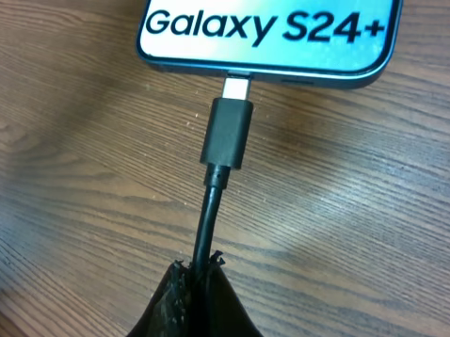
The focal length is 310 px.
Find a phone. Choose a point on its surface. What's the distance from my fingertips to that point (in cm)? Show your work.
Where the fingertips would meet: at (202, 280), depth ≈ 9.5 cm
Phone: at (315, 42), depth ≈ 8.1 cm
Ahead = object depth - fingertip depth = 8.1 - 9.5 = -1.4 cm
Right of the fingertips ≈ 3.0 cm
Down from the fingertips ≈ -6.8 cm
Straight-line distance = √(ahead² + right² + down²) = √((-1.4)² + 3.0² + (-6.8)²) = 7.6 cm
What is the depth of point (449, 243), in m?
0.195
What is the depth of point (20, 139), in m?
0.364
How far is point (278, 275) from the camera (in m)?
0.229
